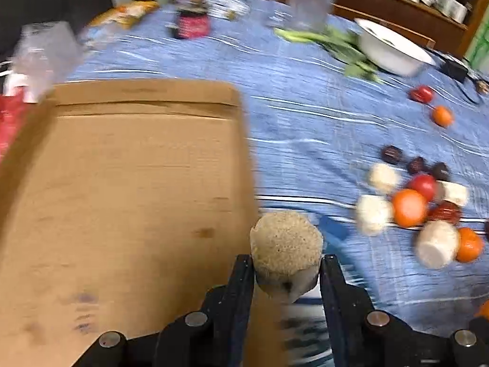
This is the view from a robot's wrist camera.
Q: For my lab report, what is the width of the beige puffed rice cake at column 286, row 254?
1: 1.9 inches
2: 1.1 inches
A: 2
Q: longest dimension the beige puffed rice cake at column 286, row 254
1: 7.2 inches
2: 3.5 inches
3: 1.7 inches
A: 3
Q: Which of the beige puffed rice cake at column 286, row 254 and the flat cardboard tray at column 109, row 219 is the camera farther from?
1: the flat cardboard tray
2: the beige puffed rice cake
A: 1
